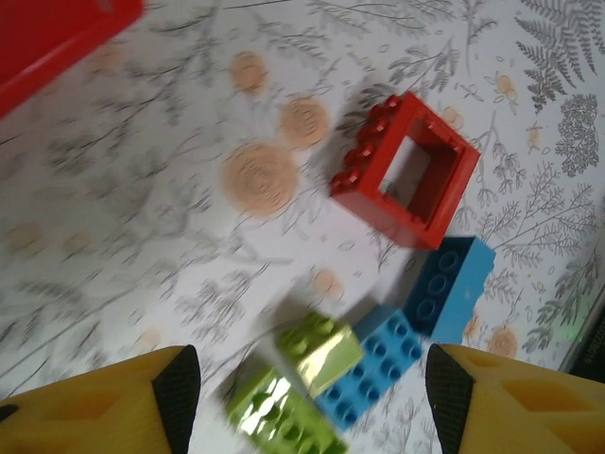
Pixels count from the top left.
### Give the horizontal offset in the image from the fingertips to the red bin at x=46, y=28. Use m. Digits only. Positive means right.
-0.093

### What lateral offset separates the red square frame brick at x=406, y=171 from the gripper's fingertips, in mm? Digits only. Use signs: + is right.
+60

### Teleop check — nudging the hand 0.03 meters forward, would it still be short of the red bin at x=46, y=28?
yes

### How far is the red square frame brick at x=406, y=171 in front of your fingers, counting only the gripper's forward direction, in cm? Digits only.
15.0

